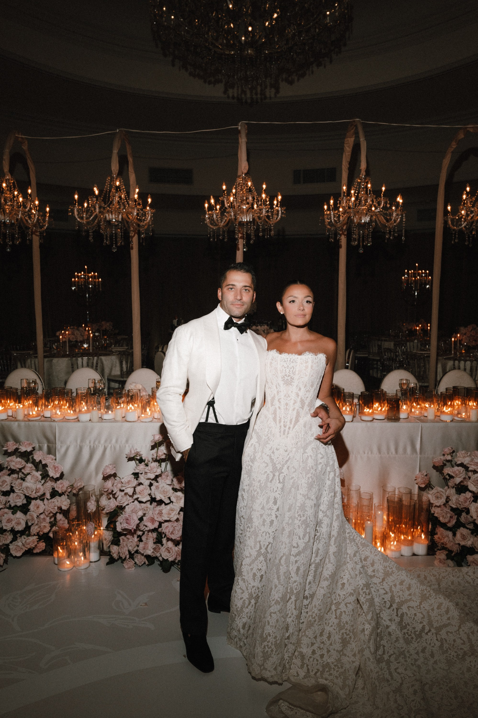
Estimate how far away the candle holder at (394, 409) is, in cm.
402.4
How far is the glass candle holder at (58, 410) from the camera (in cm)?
413.4
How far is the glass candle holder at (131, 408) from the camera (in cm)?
409.2
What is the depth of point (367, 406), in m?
4.062
